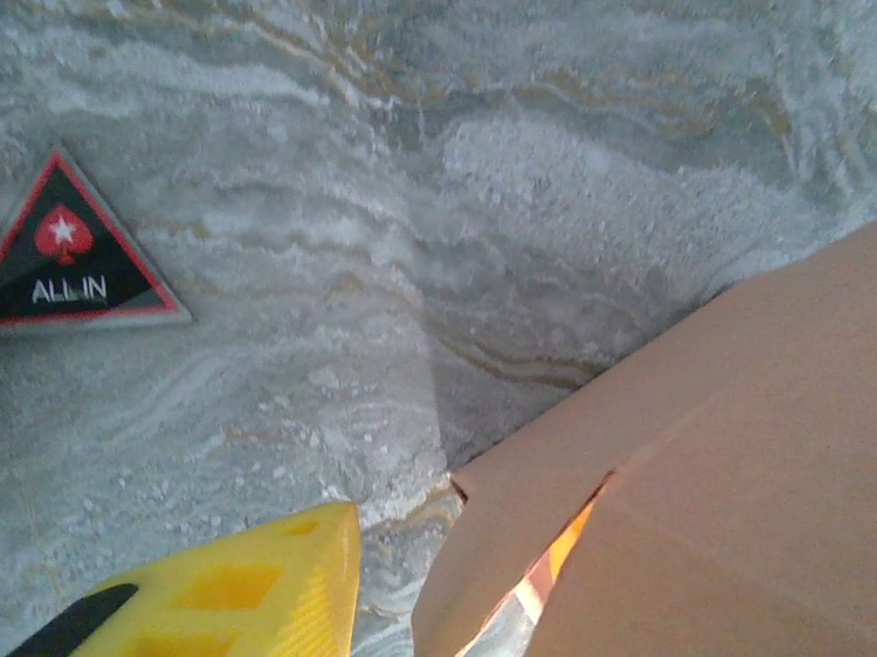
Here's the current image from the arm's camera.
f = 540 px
Input: What movement along the gripper's own three axes takes its tips to the triangular sticker? (in mm) Leave out the unit. Use signs: + is left and down and forward.
Output: [114, -18, 82]
